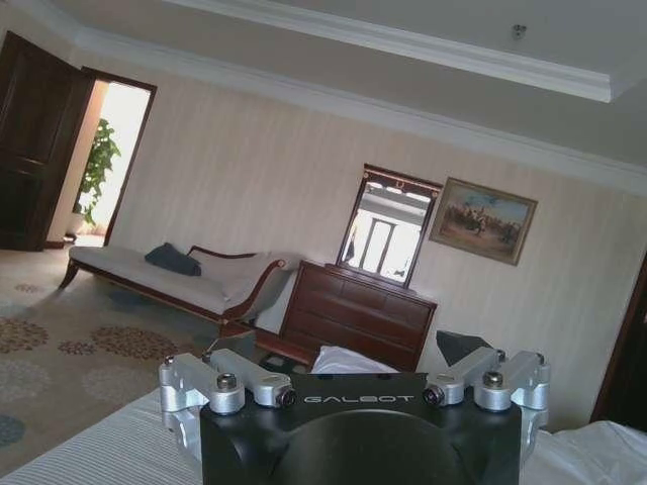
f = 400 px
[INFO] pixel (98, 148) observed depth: 4.86 metres
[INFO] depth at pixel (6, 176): 3.74 metres
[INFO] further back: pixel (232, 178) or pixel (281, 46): Pixel (232, 178)
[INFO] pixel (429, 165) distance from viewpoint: 3.63 metres
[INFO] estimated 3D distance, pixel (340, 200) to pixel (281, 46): 1.38 metres
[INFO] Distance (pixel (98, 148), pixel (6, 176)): 1.27 metres
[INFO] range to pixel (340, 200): 3.75 metres
